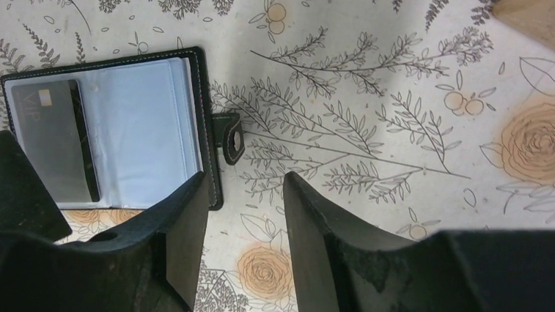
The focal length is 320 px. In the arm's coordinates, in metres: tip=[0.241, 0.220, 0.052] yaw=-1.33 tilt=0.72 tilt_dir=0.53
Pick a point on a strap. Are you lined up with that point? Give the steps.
Strap: at (230, 138)
Going straight down, the gripper lands at: (265, 155)
Gap right in the image ≈ -0.017 m
Gap up in the image ≈ 0.012 m
Image right, in the arm's axes = (cos(yaw), sin(yaw)) = (cos(-1.33), sin(-1.33)) = (0.238, -0.971)
Image up, in the arm's axes = (-sin(yaw), cos(yaw)) = (0.971, 0.238)
Move = gap right × image right + gap up × image up = -0.017 × (0.238, -0.971) + 0.012 × (0.971, 0.238) = (0.008, 0.019) m
Target = tip + move = (0.241, 0.220) + (0.008, 0.019) = (0.249, 0.239) m
Length of the move = √(0.008² + 0.019²) = 0.021 m
Lined up (within 0.02 m)? 0.021 ≥ 0.02, so no
